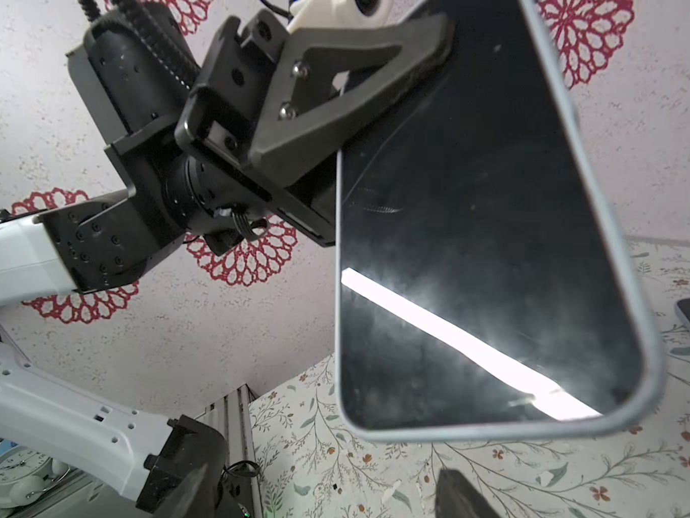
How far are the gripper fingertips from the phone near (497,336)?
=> 6.0 centimetres in a straight line.
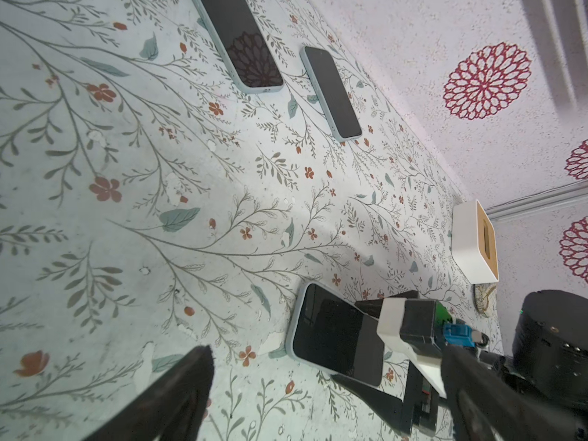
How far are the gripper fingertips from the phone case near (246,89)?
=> 28.9 centimetres in a straight line.
